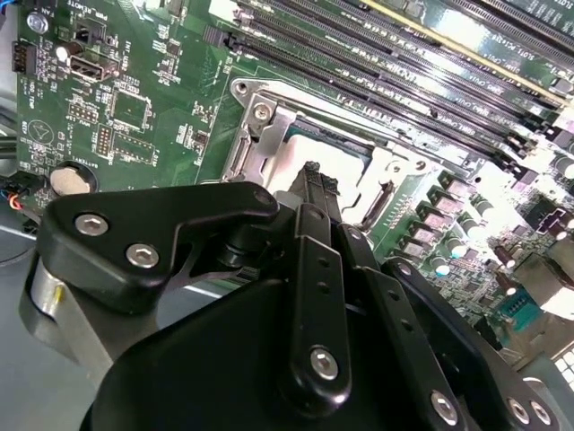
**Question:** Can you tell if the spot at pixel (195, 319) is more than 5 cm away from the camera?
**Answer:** Yes.

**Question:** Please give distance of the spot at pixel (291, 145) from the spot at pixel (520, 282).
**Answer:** 15.6 cm.

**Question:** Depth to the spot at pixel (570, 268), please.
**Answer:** 18.5 cm.

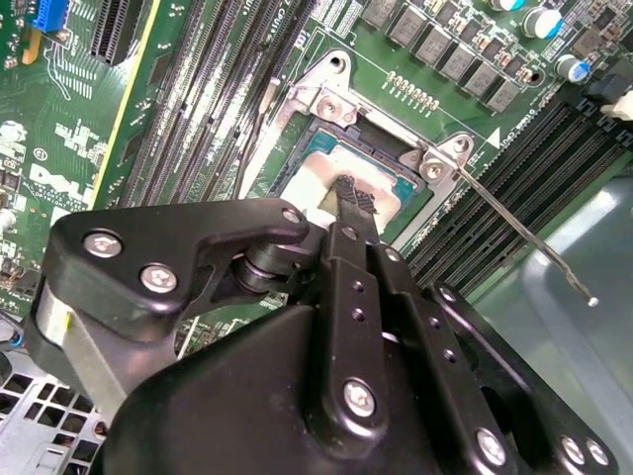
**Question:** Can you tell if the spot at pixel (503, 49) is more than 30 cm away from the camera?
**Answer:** No.

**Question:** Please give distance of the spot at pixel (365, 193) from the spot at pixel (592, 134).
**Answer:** 8.6 cm.

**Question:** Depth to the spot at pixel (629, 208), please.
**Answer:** 15.3 cm.

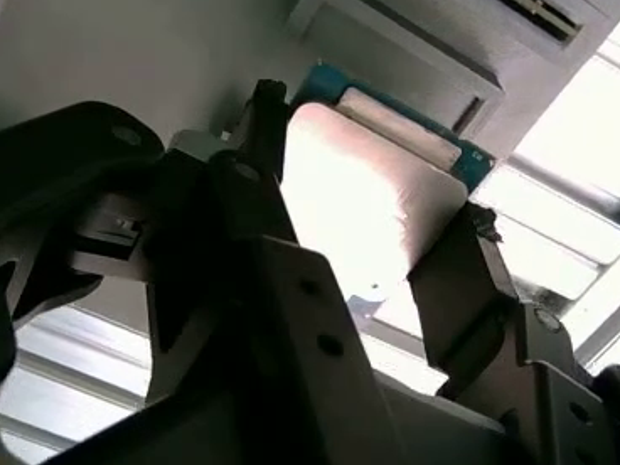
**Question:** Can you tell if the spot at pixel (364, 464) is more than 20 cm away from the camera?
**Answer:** No.

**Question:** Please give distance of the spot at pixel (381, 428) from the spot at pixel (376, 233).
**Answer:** 8.1 cm.

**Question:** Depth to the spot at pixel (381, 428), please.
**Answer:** 7.1 cm.

